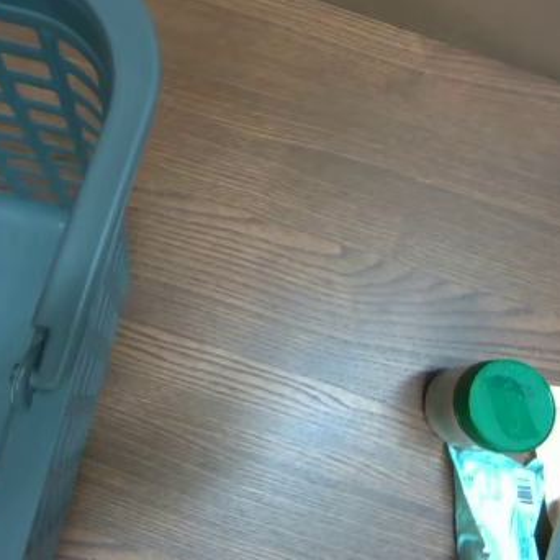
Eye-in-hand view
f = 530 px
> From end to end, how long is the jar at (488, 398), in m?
Maybe 0.097m.
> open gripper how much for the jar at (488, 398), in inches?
My estimate is 2.4in.
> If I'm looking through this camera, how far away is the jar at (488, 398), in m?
Maybe 0.376m.
